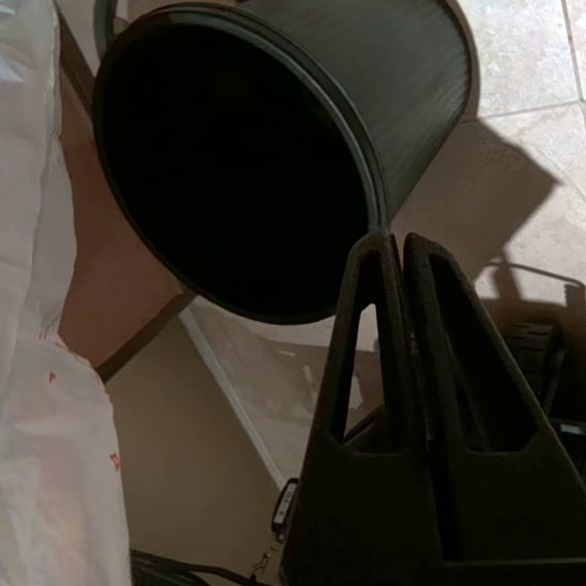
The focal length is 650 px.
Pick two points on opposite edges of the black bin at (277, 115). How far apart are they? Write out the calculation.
Actual size ~ 22.0 cm
Endpoints: (134, 22), (404, 198)
Apparent size = sqrt((404 - 134)**2 + (198 - 22)**2) = 322 px
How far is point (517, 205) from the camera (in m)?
0.693
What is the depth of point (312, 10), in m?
0.460
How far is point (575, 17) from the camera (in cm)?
56.4
